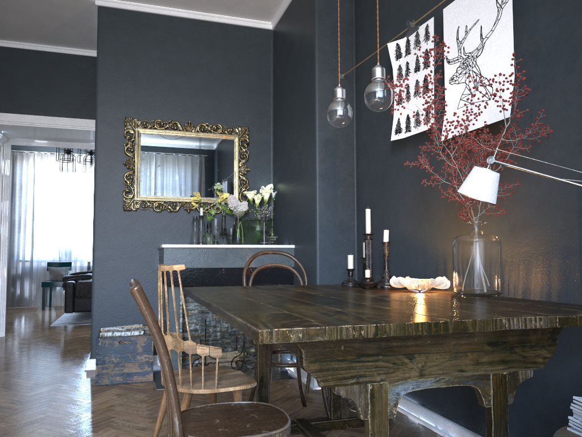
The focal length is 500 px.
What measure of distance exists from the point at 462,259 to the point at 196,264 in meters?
2.23

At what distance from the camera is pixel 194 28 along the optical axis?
4.39 meters

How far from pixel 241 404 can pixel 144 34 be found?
358 cm

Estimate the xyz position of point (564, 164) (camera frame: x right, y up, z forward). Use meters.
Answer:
(1.00, 0.23, 1.85)

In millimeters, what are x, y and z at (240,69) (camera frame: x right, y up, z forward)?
(-448, 1402, 4492)

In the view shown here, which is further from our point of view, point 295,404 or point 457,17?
point 295,404

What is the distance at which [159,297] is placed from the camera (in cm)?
209

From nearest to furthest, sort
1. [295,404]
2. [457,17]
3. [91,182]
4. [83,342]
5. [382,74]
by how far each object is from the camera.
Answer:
[382,74]
[457,17]
[295,404]
[83,342]
[91,182]

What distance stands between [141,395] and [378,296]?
1.96m

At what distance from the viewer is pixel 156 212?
4.20 meters

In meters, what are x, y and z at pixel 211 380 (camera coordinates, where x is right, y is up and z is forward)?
(-0.33, -0.63, 2.06)

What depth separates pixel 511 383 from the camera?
1475 mm

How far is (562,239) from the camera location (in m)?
1.85

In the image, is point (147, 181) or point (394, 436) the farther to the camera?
point (147, 181)

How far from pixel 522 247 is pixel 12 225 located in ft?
29.8

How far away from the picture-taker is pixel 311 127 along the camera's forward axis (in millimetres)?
3587

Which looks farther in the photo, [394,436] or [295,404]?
[295,404]

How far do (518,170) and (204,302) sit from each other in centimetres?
137

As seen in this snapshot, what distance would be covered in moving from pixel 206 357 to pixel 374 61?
2.49m

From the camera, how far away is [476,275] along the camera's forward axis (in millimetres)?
1855

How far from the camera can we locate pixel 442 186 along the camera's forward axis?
257 centimetres

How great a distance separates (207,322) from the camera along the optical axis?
4.23m

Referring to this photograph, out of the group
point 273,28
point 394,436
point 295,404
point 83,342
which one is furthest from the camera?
point 83,342
